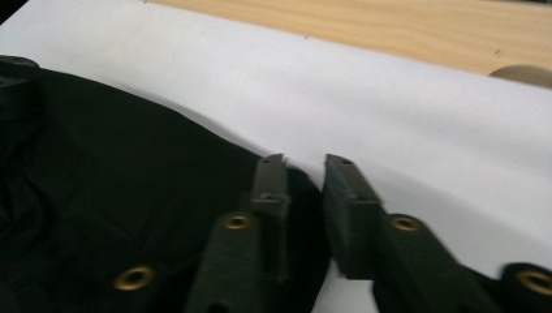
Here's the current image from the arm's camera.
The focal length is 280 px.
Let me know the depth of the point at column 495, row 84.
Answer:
6.5 inches.
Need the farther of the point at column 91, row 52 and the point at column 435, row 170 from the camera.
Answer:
The point at column 91, row 52.
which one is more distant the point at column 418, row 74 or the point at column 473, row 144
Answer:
The point at column 418, row 74.
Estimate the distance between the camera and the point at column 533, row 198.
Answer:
5.2 inches.
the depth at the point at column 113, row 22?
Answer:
12.0 inches.
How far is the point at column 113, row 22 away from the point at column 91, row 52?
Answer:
1.7 inches.
